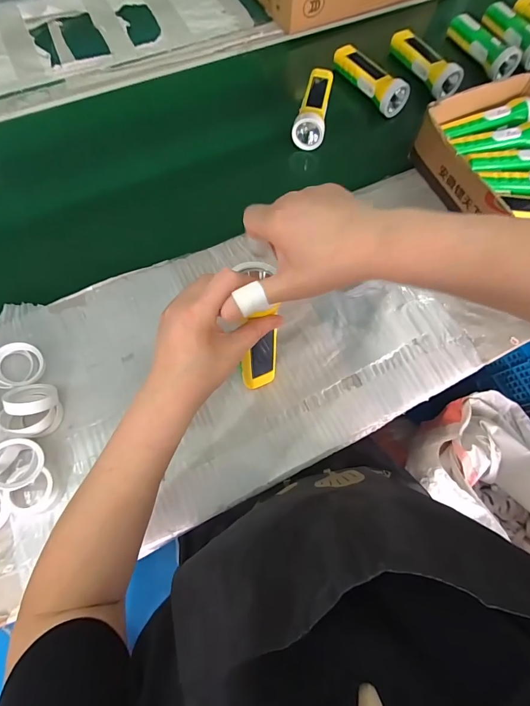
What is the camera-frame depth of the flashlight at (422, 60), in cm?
64.1
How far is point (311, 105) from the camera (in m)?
0.574
